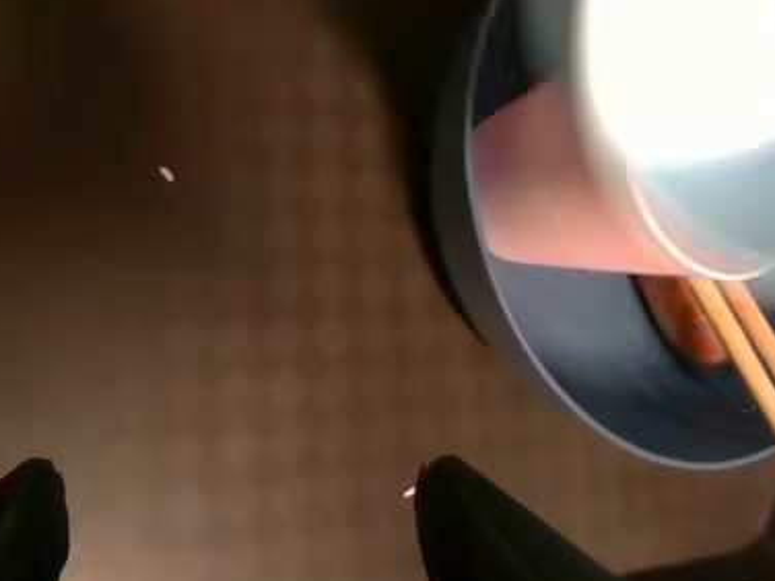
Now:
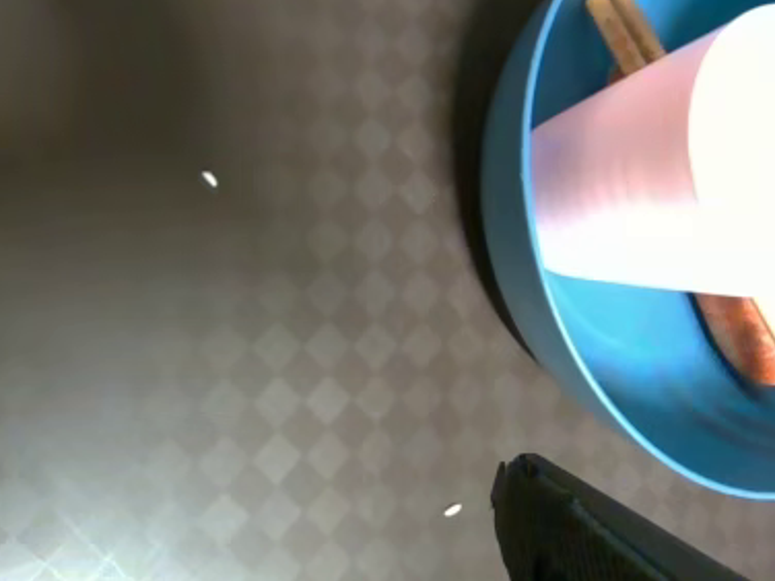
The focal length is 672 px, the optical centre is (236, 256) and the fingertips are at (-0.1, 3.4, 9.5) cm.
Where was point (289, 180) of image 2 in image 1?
[244, 175]
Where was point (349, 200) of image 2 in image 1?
[303, 195]
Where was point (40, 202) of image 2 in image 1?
out of view
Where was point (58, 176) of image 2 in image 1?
[16, 173]
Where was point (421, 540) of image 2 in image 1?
[381, 524]
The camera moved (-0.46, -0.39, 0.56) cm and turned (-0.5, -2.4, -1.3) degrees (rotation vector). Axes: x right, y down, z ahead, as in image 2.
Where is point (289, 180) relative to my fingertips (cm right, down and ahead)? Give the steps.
Same point in image 1: (244, 175)
Lens distortion: small
Corrected for the turn = (244, 175) rotated by (0.5, 2.4, 1.3) degrees = (274, 169)
Parallax in x = 274 - 289 = -15 px
Pixels from centre = 274 - 236 = 38 px
Depth = (focal length × move right - pixels from centre × move ahead) / parallax = (672 × (-0.46) - 38 × 0.56) / (-15) = (-309.12 - 21.28) / (-15) = -330.4 / (-15) = 22.0 cm
Right of the camera = (x - centre x) × depth / focal length = (289 - 236) × 22.0 / 672 = 1.7 cm
Down from the camera = (y - centre y) × depth / focal length = (180 - 256) × 22.0 / 672 = -2.5 cm
From the fingertips = (right, down, depth) - fingertips = (1.7, -2.5, 22.0) - (-0.1, 3.4, 9.5) = (1.8, -5.9, 12.5) cm
Between the fingers? no
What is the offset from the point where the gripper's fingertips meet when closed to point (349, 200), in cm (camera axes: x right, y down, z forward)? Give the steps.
Same point in image 1: (303, 195)
Lens distortion: small
Corrected for the turn = (303, 195) rotated by (0.5, 2.4, 1.3) degrees = (333, 191)
Parallax in x = 333 - 349 = -16 px
Pixels from centre = 333 - 236 = 97 px
Depth = (focal length × move right - pixels from centre × move ahead) / parallax = (672 × (-0.46) - 97 × 0.56) / (-16) = (-309.12 - 54.32) / (-16) = -363.44 / (-16) = 22.7 cm
Right of the camera = (x - centre x) × depth / focal length = (349 - 236) × 22.7 / 672 = 3.8 cm
Down from the camera = (y - centre y) × depth / focal length = (200 - 256) × 22.7 / 672 = -1.9 cm
From the fingertips = (right, down, depth) - fingertips = (3.8, -1.9, 22.7) - (-0.1, 3.4, 9.5) = (3.9, -5.3, 13.2) cm
Between the fingers? no
